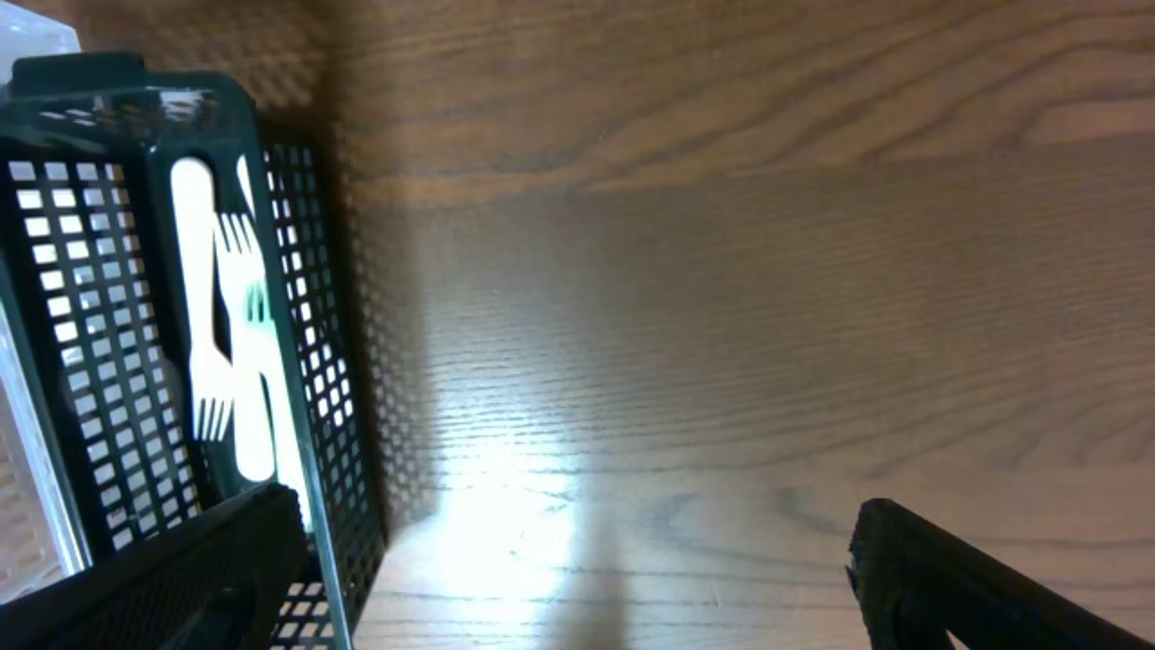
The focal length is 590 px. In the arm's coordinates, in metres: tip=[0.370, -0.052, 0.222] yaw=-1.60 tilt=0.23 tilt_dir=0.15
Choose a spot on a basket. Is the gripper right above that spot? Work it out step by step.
Basket: at (101, 118)
Where the gripper would land: (592, 301)
Gap right in the picture ≈ -0.218 m
Gap up in the picture ≈ 0.090 m
Picture right, in the arm's axes = (cos(yaw), sin(yaw)) = (cos(-1.60), sin(-1.60)) = (-0.029, -1.000)
Picture up, in the arm's axes = (-sin(yaw), cos(yaw)) = (1.000, -0.029)
Move = gap right × picture right + gap up × picture up = -0.218 × (-0.029, -1.000) + 0.090 × (1.000, -0.029) = (0.096, 0.215) m
Goal = tip + move = (0.370, -0.052) + (0.096, 0.215) = (0.466, 0.163) m
Distance to move = √(0.096² + 0.215²) = 0.235 m
Lined up (within 0.02 m)? 0.235 ≥ 0.02, so no
